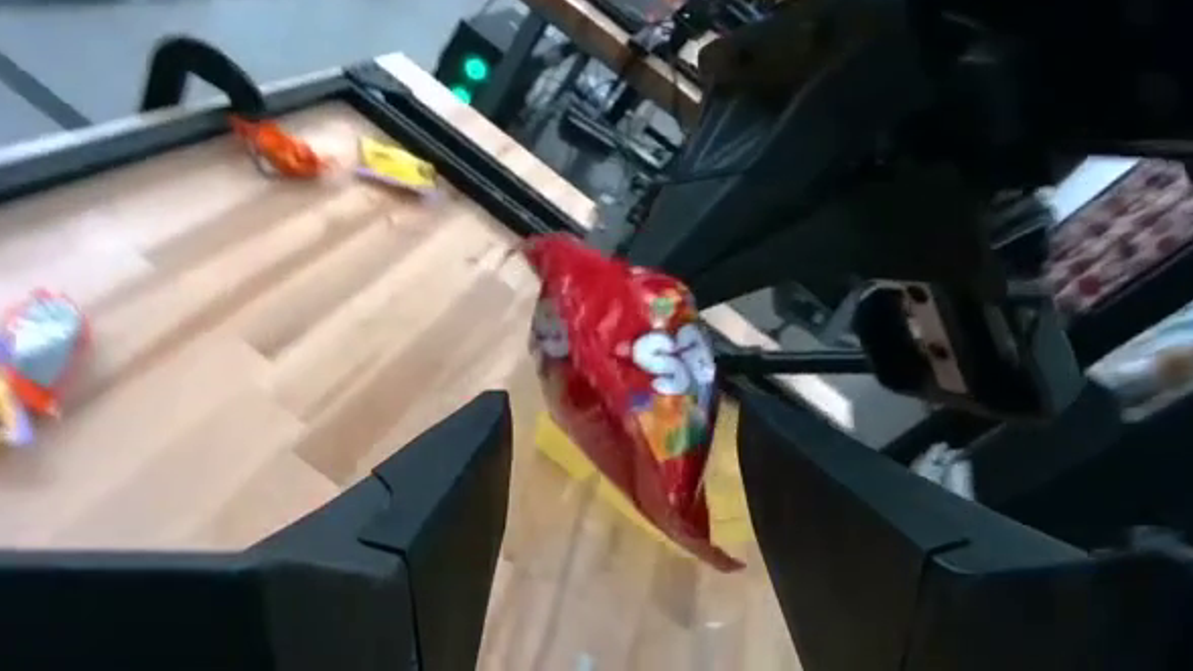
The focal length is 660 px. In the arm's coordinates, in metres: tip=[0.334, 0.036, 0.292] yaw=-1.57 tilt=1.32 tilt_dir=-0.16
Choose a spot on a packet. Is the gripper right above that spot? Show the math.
Packet: at (627, 398)
Where the gripper would land: (633, 426)
Offset right in the picture ≈ -0.002 m
Offset up in the picture ≈ 0.002 m
Picture right, in the arm's axes = (cos(yaw), sin(yaw)) = (cos(-1.57), sin(-1.57)) = (0.001, -1.000)
Picture up, in the arm's axes = (-sin(yaw), cos(yaw)) = (1.000, 0.001)
Move = offset right × picture right + offset up × picture up = -0.002 × (0.001, -1.000) + 0.002 × (1.000, 0.001) = (0.002, 0.002) m
Goal = tip + move = (0.334, 0.036) + (0.002, 0.002) = (0.336, 0.038) m
Length of the move = √(0.002² + 0.002²) = 0.003 m
Lined up (within 0.02 m)? 0.003 < 0.02, so yes
